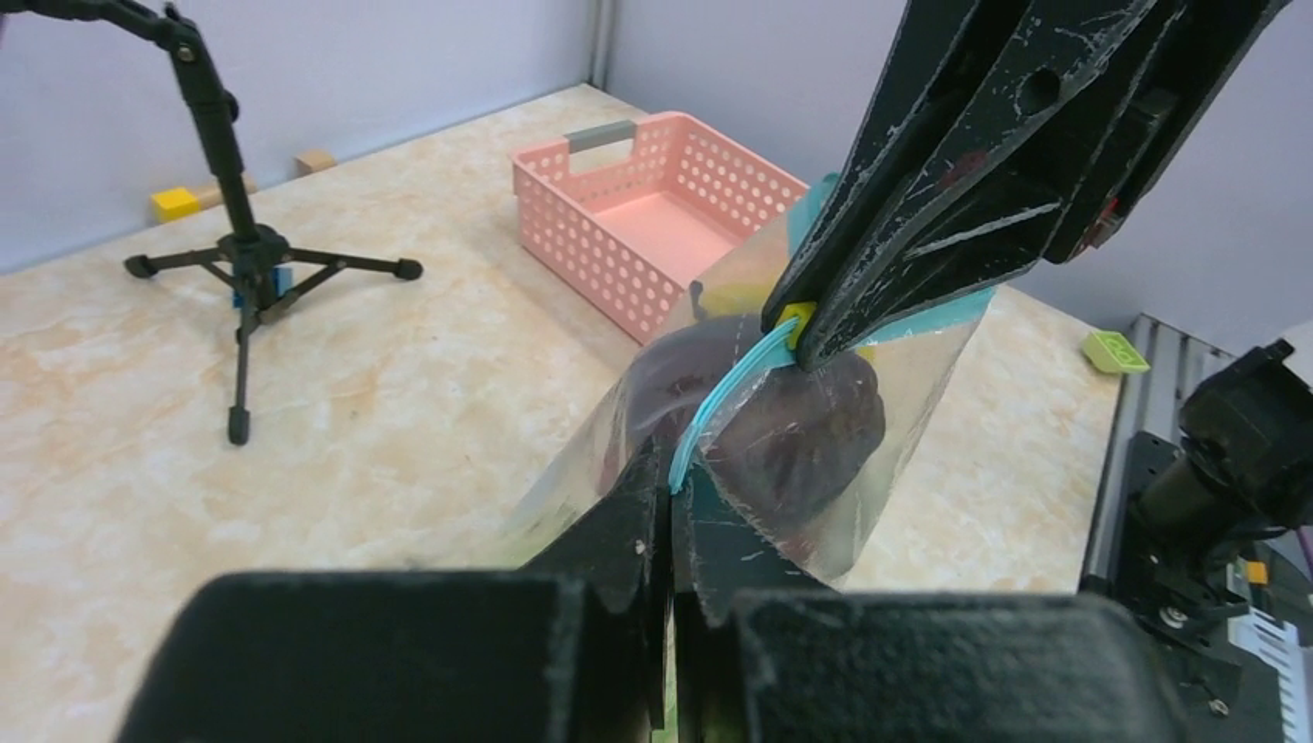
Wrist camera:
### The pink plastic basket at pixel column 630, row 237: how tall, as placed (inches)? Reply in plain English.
The pink plastic basket at pixel column 630, row 237 rises 3.3 inches from the table.

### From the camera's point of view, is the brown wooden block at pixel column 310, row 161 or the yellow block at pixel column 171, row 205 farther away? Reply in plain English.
Of the yellow block at pixel column 171, row 205 and the brown wooden block at pixel column 310, row 161, the more distant from the viewpoint is the brown wooden block.

